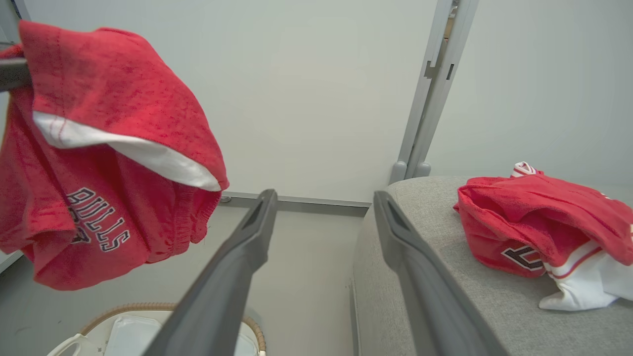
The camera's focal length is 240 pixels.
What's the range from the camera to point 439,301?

6.0 centimeters

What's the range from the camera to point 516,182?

23.0 centimeters

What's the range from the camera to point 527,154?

67.3 centimeters

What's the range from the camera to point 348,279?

67.7 centimeters

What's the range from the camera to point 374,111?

64.7 centimeters

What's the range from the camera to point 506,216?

22.0 centimeters

